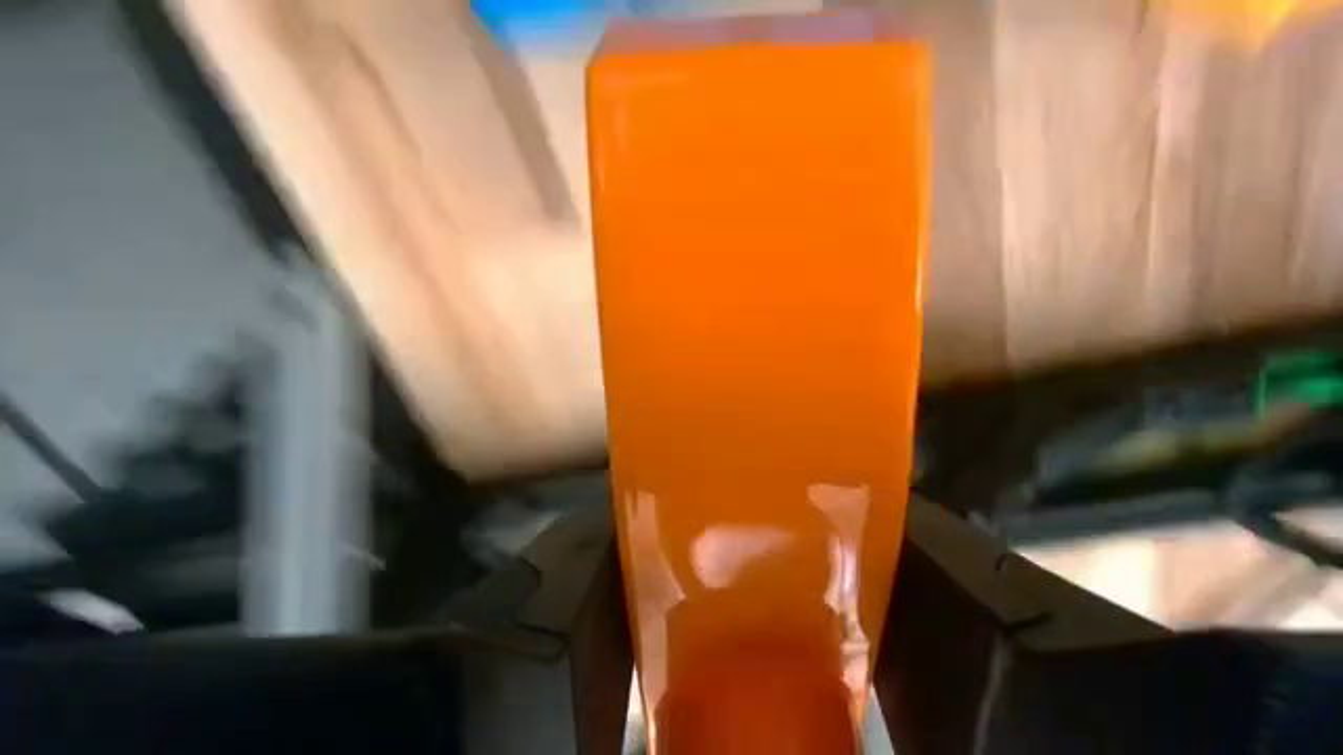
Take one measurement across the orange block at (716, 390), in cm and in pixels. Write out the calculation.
Actual span ≈ 3.1 cm
Edges: (605, 390), (918, 390)
Span in the image = 918 - 605 = 313 px
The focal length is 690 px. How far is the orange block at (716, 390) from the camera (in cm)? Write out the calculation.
Distance = focal length · actual span / span in the image = 690 · 3.1 / 313 = 6.8 cm
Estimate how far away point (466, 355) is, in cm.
26.4
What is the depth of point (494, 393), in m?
0.272
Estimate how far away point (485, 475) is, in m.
0.293
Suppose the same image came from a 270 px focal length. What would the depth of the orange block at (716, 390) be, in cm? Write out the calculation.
Distance = focal length · actual span / span in the image = 270 · 3.1 / 313 = 2.7 cm
